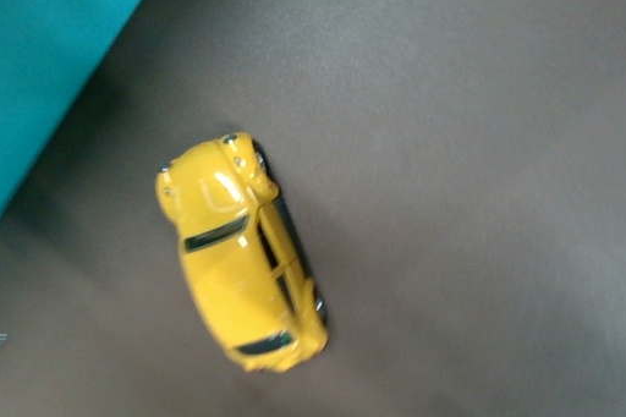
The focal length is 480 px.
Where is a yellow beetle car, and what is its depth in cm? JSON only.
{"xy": [262, 308], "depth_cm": 19.1}
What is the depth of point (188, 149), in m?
0.216
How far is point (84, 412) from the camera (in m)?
0.267
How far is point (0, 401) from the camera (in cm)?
27.6
